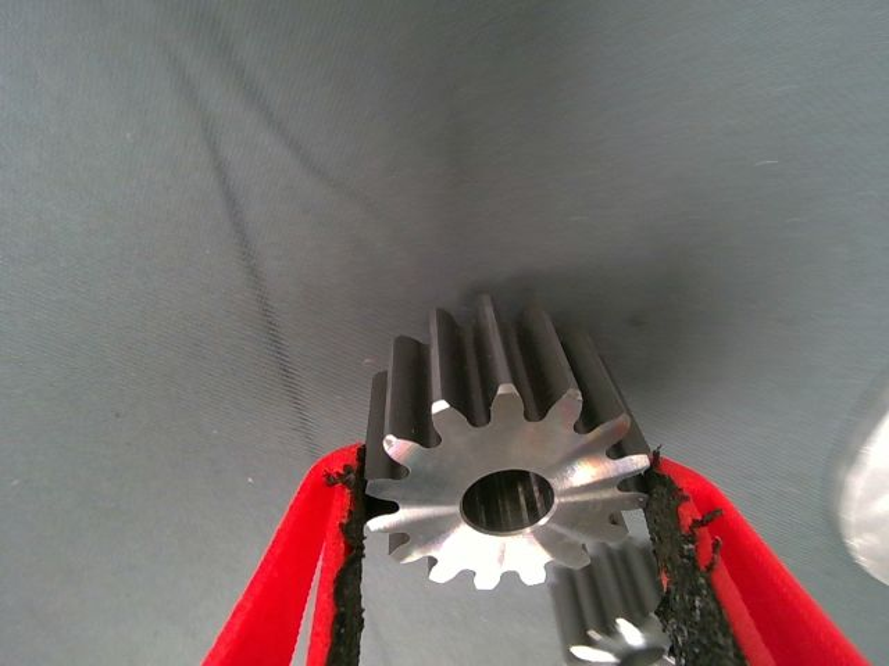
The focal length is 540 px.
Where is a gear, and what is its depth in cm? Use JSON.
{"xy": [497, 429], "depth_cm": 8.0}
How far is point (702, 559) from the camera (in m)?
0.073
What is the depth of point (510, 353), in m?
0.091
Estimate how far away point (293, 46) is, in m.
0.088
